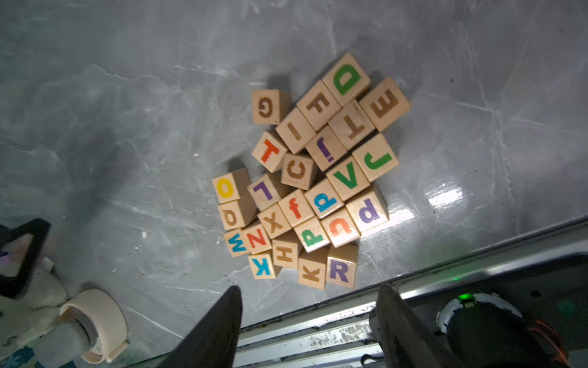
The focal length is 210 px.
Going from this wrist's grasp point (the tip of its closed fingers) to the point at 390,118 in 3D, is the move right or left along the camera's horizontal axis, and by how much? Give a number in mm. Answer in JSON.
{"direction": "right", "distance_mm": 70}

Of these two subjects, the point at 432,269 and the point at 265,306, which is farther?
the point at 265,306

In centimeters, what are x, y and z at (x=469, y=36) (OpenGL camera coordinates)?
(13.3, 10.6, -16.3)

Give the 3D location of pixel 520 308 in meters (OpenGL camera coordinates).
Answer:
(0.187, -0.104, -0.177)

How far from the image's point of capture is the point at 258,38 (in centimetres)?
21.4

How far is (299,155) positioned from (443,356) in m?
0.158

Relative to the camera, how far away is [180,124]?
0.881 ft

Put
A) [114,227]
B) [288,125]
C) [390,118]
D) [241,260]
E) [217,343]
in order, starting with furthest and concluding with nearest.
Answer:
1. [114,227]
2. [241,260]
3. [288,125]
4. [390,118]
5. [217,343]

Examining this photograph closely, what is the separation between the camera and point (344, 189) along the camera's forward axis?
7.43 inches

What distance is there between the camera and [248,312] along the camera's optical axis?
11.90 inches

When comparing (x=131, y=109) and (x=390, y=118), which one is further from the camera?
(x=131, y=109)

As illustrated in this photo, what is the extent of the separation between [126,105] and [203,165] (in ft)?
0.475

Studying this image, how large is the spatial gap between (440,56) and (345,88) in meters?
0.083

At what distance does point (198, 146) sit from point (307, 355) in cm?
30.3

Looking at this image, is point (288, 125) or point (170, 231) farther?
point (170, 231)

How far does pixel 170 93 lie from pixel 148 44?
0.059 m

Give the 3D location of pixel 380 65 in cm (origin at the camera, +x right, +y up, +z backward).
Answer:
(7.0, 9.6, -18.6)

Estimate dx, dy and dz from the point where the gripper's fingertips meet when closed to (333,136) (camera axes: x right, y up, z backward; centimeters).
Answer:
(2.7, 8.7, -8.7)

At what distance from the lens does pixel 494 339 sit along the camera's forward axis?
0.168 m

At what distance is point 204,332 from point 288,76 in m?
0.207

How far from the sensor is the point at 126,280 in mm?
381

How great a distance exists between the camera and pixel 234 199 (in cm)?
23.1

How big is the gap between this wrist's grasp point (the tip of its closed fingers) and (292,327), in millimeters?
228

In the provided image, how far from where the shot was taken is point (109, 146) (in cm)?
31.9

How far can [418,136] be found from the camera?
0.188 metres

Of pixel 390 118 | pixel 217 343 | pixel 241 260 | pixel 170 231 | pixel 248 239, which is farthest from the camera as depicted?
pixel 170 231

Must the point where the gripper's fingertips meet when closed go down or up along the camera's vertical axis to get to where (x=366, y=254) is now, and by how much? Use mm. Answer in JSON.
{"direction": "down", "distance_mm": 27}
